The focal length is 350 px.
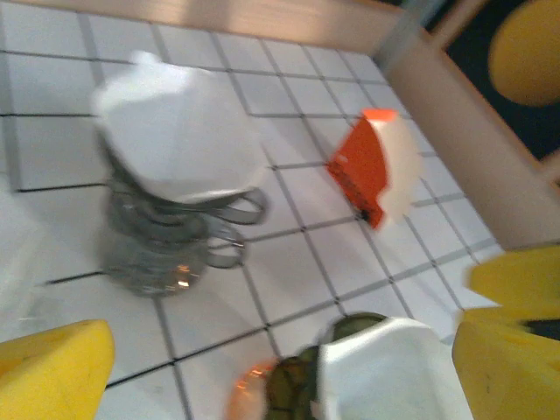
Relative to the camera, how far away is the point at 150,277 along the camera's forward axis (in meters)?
0.302

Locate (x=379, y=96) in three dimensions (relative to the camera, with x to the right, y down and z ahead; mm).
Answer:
(214, -244, 731)

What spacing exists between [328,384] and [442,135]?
706mm

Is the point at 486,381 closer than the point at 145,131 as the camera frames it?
Yes

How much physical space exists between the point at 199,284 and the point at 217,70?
0.359 meters

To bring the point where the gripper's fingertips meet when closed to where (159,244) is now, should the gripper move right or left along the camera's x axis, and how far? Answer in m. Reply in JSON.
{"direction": "left", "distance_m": 0.092}

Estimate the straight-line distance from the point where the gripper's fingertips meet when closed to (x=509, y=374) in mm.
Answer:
52

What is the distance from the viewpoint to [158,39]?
0.534 meters

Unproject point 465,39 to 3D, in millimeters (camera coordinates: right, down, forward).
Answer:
(377, -347, 691)

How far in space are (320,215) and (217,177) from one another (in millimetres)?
251

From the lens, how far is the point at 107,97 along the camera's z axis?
205 millimetres

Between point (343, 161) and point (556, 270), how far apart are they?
0.313 m

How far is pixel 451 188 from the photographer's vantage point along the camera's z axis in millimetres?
660

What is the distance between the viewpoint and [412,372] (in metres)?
0.231

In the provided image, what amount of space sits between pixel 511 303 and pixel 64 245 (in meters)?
0.372

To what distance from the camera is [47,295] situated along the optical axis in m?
0.299

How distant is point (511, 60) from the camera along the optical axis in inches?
24.81

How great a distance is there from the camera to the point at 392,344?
0.743 ft

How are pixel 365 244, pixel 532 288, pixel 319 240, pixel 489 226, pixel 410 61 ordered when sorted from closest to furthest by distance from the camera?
1. pixel 532 288
2. pixel 319 240
3. pixel 365 244
4. pixel 489 226
5. pixel 410 61

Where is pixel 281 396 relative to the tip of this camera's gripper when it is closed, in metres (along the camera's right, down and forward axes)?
(0.001, 0.097, 0.150)

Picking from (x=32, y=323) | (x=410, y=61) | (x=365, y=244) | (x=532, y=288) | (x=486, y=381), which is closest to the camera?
(x=486, y=381)

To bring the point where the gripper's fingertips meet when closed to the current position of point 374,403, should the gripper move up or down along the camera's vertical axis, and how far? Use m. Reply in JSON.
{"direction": "down", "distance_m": 0.102}

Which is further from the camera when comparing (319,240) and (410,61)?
(410,61)

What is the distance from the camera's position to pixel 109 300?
0.317m

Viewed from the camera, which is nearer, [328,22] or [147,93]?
[147,93]

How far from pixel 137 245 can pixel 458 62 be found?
732 millimetres

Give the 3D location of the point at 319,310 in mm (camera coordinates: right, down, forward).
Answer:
(48, 114, 403)
